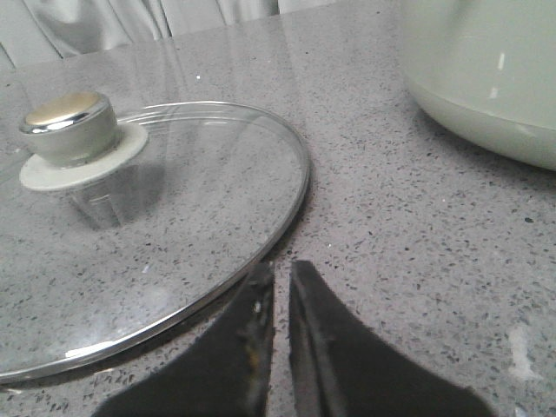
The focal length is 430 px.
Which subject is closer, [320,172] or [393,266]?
[393,266]

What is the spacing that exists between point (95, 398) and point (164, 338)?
0.030 metres

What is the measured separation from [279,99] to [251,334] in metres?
0.291

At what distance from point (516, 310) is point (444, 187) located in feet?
0.252

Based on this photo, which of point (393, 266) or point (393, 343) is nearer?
point (393, 343)

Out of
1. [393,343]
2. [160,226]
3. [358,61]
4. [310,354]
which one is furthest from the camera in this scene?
[358,61]

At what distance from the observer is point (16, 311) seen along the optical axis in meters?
0.197

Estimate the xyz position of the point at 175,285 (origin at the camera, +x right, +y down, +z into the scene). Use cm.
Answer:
(-4.6, 4.2, 19.2)

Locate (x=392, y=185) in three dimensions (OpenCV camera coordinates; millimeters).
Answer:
(60, -3, 225)

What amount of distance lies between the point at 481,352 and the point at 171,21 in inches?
22.52

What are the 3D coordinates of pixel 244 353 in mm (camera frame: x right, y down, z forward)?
(-5, 26, 69)

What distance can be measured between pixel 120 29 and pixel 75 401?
54.8 centimetres

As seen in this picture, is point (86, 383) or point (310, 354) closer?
point (310, 354)

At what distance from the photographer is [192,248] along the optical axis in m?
0.211

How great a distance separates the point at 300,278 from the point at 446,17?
0.487ft

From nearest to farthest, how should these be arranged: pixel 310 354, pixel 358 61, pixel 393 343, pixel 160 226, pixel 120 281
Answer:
pixel 310 354 → pixel 393 343 → pixel 120 281 → pixel 160 226 → pixel 358 61

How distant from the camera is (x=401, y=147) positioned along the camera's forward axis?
0.254 m

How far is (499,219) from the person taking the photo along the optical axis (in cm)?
19.1

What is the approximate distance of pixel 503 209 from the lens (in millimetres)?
196

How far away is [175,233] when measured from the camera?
0.735 feet

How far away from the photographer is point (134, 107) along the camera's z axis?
0.392m

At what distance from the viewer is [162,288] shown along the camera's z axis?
192 millimetres

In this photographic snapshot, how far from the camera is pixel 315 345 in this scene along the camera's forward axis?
0.072 meters
